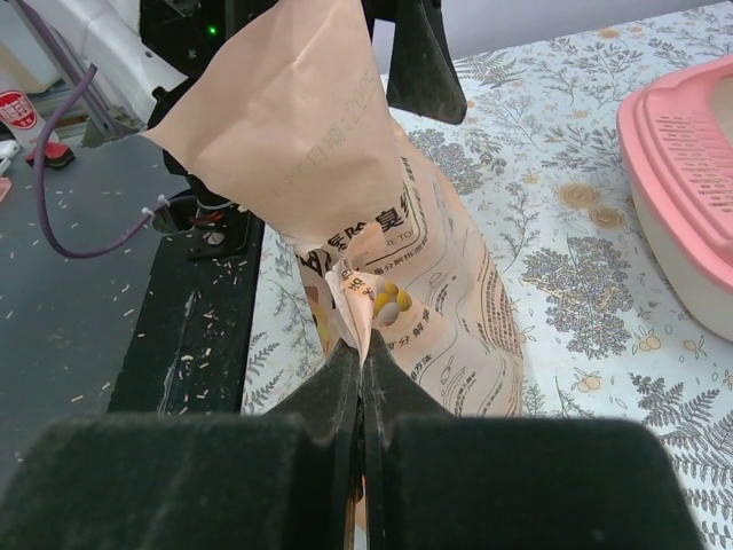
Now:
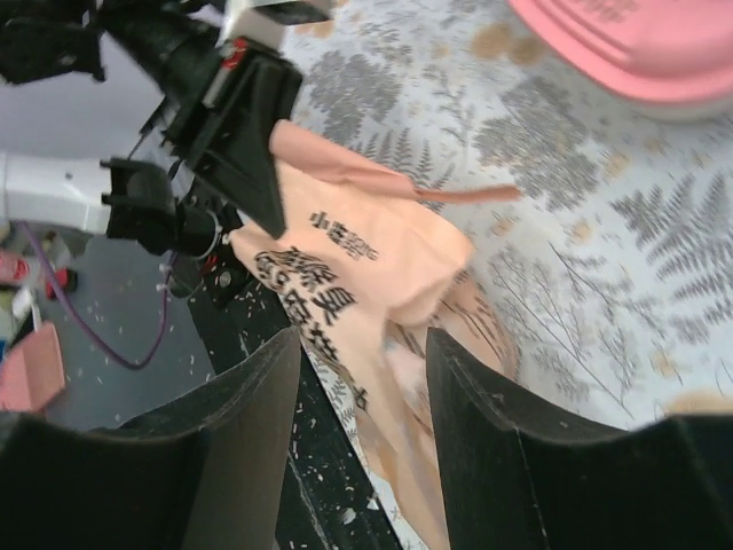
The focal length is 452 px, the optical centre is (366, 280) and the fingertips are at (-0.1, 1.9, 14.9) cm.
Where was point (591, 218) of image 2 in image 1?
[606, 376]
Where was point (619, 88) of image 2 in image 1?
[705, 264]
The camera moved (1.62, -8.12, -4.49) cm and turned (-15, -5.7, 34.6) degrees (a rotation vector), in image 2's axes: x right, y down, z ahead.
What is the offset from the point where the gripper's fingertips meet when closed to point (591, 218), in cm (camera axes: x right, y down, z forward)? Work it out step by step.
In image 1: (606, 376)
Lens distortion: small
With the camera's turn undone = (606, 376) rotated by (15, 5.7, -34.6) degrees = (648, 86)
Shift in y = 86 − 218 = -132 px
Pixels from centre = 86 − 280 = -194 px
Depth = (focal length × move down − pixels from centre × move ahead) ÷ shift = (452 × (-8.12) − (-194) × (-4.49)) ÷ (-132) = (-3670.24 − 871.06) ÷ (-132) = -4541.3 ÷ (-132) = 34.4 cm
Right of the camera ≈ 17.3 cm
Down from the camera ≈ -4.7 cm
Offset = (right, down, depth) − fingertips = (17.3, -4.7, 34.4) − (-0.1, 1.9, 14.9) = (17.4, -6.6, 19.5) cm
Between the fingers? no
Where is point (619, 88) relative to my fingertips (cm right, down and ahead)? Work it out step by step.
In image 1: (705, 264)
Lens distortion: small
With the camera's turn undone = (705, 264) rotated by (15, 5.7, -34.6) degrees = (699, -108)
Shift in y = -108 − 88 = -196 px
Pixels from centre = -108 − 280 = -388 px
Depth = (focal length × move down − pixels from centre × move ahead) ÷ shift = (452 × (-8.12) − (-388) × (-4.49)) ÷ (-196) = (-3670.24 − 1742.12) ÷ (-196) = -5412.36 ÷ (-196) = 27.6 cm
Right of the camera ≈ 15.6 cm
Down from the camera ≈ -11.9 cm
Offset = (right, down, depth) − fingertips = (15.6, -11.9, 27.6) − (-0.1, 1.9, 14.9) = (15.7, -13.8, 12.7) cm
Between the fingers? no
